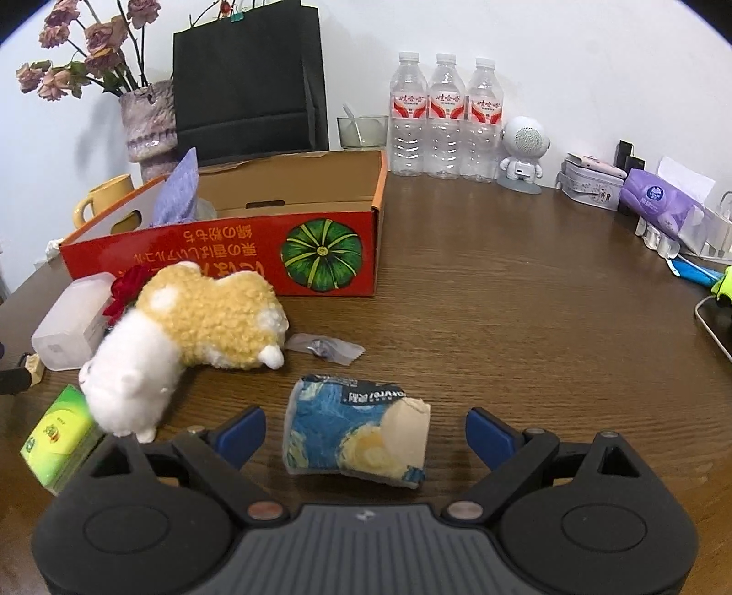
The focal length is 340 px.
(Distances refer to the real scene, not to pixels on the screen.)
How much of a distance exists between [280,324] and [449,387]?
104 mm

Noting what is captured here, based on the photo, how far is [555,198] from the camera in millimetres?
492

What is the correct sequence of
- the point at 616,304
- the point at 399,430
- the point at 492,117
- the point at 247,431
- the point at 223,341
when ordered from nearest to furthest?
the point at 247,431 → the point at 399,430 → the point at 223,341 → the point at 616,304 → the point at 492,117

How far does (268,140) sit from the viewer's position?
1.523 feet

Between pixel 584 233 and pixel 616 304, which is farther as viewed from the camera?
pixel 584 233

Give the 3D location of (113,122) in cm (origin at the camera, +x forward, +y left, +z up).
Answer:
(52.8, 60.8, 49.8)

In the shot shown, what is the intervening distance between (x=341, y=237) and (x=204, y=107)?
450 mm

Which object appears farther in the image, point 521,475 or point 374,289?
point 374,289

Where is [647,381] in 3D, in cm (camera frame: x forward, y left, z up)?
(18.3, -20.4, -3.8)

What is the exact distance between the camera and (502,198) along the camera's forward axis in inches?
18.31

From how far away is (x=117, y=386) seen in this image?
0.138 meters

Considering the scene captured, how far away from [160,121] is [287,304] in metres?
0.514

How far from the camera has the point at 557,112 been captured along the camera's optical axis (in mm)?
456

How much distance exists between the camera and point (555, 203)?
46.8 cm

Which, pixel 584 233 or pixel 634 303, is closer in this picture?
pixel 634 303

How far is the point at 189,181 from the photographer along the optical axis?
296 millimetres

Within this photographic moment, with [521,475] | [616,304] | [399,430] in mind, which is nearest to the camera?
[521,475]

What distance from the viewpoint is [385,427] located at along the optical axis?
151mm

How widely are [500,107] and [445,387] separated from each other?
0.497 m

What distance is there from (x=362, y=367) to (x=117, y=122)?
84.7 cm

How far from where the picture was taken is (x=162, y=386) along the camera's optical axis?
0.159m

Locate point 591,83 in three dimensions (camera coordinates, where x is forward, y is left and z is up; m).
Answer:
(0.395, -0.416, 0.456)

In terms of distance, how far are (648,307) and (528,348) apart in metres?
0.178
